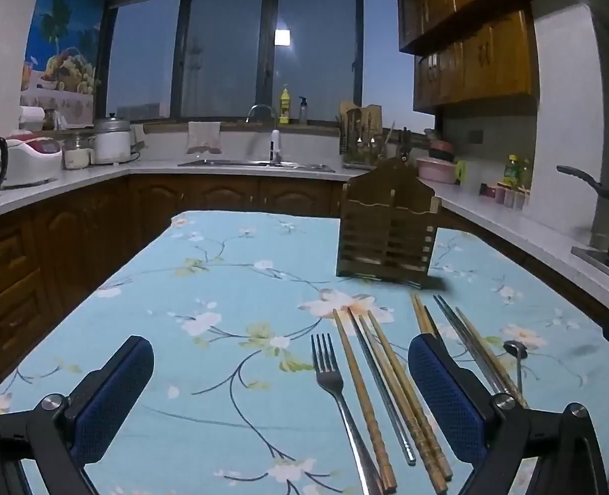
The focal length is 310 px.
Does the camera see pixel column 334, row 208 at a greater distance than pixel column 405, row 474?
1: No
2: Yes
2: Yes
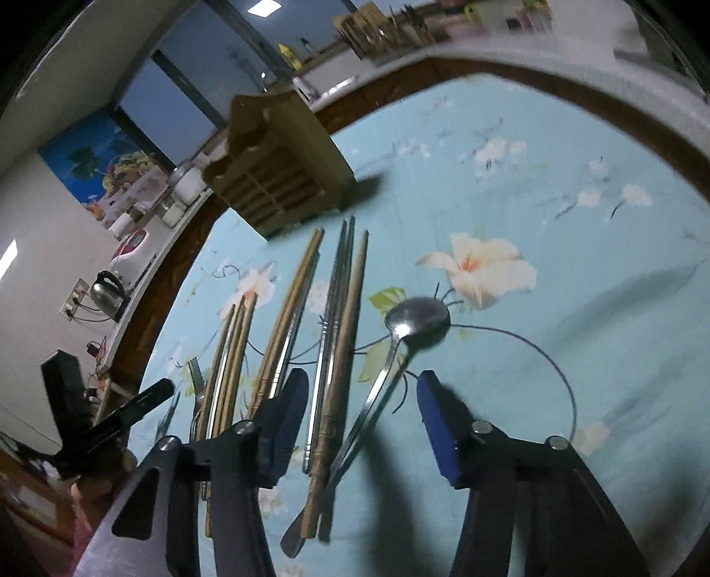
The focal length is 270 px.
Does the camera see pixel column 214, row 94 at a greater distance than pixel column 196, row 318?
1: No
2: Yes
2: Yes
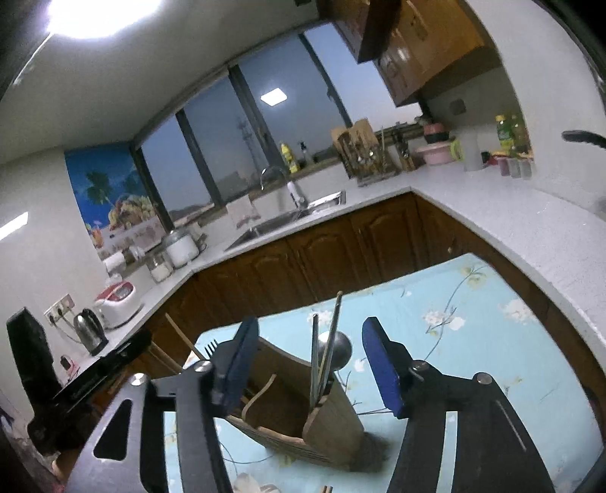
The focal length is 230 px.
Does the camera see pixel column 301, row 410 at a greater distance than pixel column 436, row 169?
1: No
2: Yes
1: No
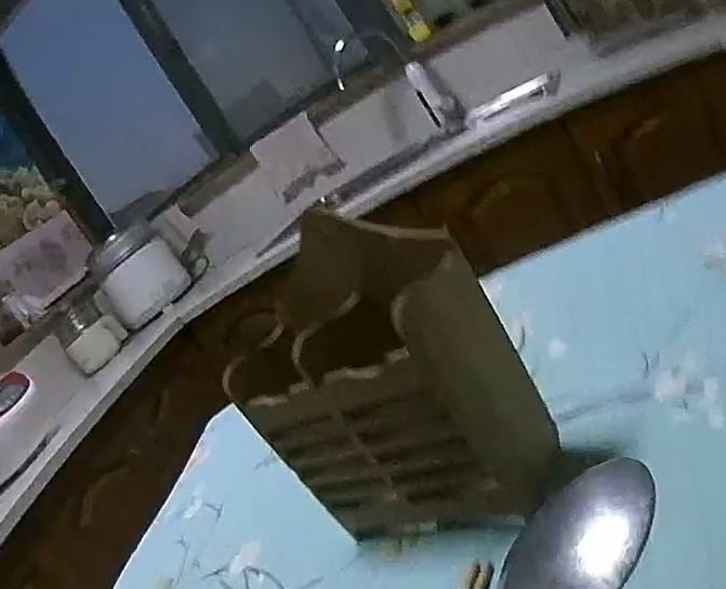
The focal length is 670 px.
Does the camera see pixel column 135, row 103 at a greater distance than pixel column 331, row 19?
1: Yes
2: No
1: Yes
